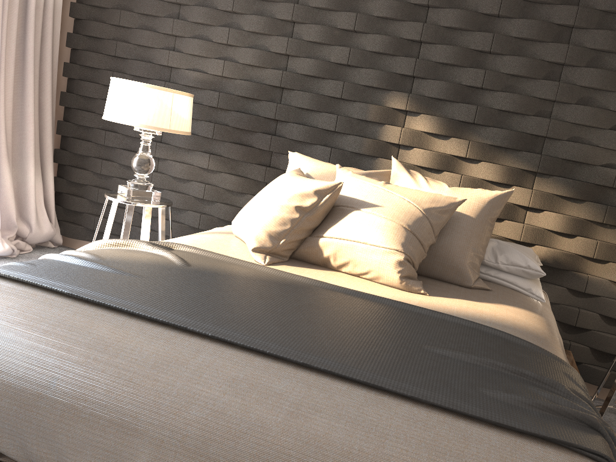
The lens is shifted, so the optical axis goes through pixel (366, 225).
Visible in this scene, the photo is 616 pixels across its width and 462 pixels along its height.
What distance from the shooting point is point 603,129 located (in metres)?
2.86

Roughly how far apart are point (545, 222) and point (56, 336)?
2.45 metres

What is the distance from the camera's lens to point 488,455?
3.69 ft

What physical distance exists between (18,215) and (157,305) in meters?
2.71

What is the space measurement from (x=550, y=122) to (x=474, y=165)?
466 millimetres

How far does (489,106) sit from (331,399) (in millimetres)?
2229

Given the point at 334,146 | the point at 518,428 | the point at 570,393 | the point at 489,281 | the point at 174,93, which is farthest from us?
the point at 334,146

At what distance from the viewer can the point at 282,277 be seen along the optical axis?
6.23ft

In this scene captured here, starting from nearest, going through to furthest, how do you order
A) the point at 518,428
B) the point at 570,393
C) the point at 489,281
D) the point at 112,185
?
the point at 518,428 → the point at 570,393 → the point at 489,281 → the point at 112,185

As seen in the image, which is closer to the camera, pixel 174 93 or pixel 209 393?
pixel 209 393

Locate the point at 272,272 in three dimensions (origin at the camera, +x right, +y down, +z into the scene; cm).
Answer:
(-34, 17, 191)

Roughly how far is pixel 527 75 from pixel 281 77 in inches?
57.2

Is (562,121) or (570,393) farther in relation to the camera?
(562,121)

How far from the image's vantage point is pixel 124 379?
1202 mm

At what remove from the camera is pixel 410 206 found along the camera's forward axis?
222 cm

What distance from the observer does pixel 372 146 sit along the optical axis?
10.3ft

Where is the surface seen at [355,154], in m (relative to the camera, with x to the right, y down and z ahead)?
(-0.07, -0.43, 3.21)

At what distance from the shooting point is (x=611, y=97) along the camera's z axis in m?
2.83

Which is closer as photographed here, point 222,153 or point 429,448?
point 429,448

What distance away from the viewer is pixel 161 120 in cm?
279

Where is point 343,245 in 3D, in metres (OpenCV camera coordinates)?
(-0.09, 0.08, 2.15)

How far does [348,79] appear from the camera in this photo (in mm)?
3189

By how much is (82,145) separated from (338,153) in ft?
6.03
